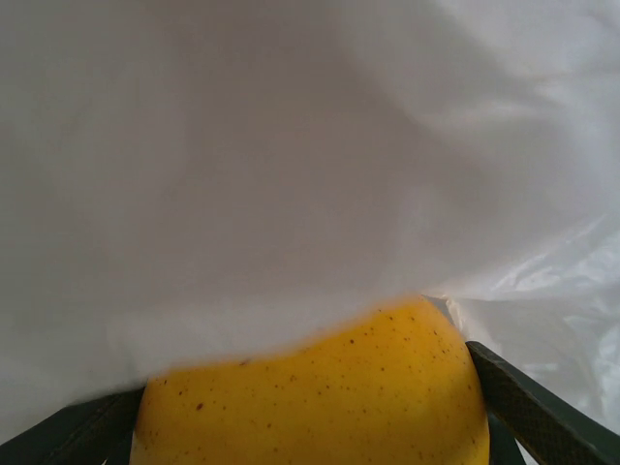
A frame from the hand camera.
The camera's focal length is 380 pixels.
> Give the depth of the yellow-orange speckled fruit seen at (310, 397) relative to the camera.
7 cm
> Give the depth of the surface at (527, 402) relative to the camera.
7 cm
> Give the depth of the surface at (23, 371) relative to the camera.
12 cm
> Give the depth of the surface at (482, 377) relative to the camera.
8 cm
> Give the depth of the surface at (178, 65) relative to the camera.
15 cm
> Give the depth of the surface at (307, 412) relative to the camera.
7 cm
